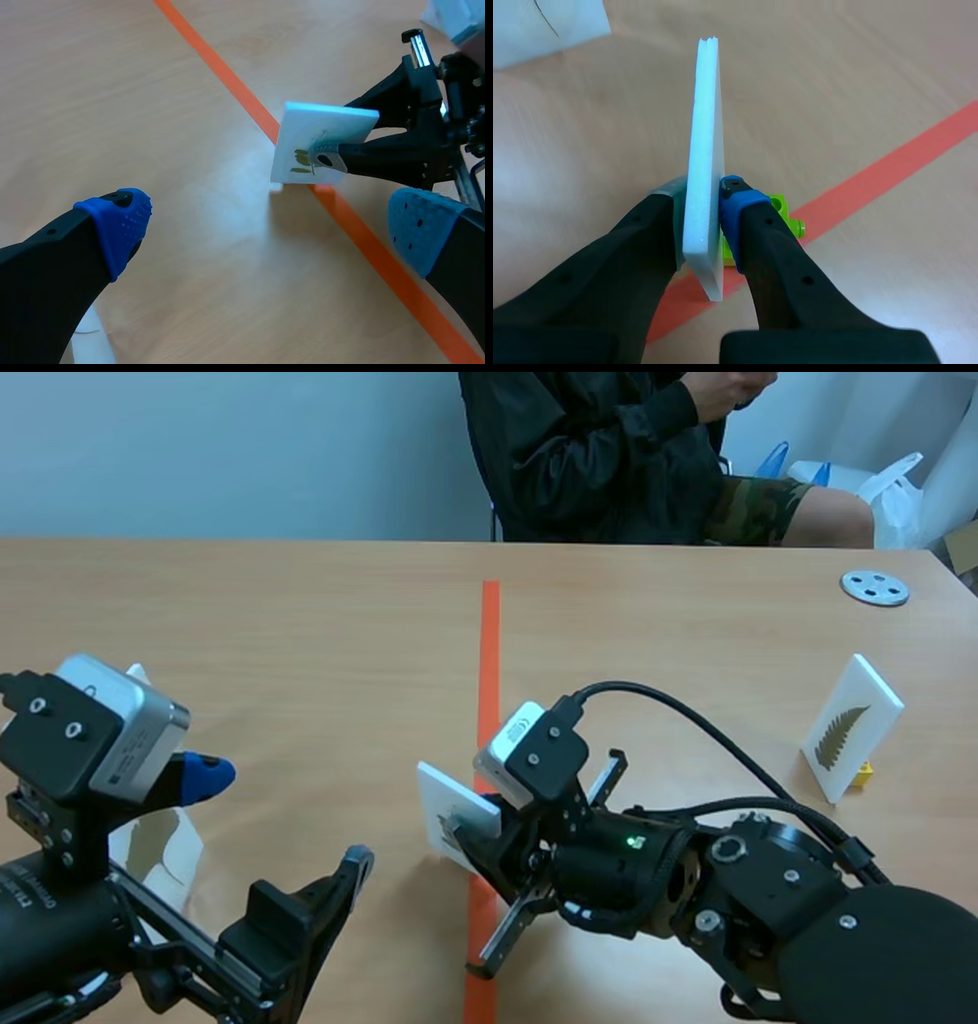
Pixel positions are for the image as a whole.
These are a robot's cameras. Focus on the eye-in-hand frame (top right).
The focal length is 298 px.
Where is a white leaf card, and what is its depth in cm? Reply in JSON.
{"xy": [703, 159], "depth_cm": 9.2}
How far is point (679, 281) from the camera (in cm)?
16.2
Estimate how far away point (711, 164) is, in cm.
9.2
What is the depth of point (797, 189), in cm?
19.6
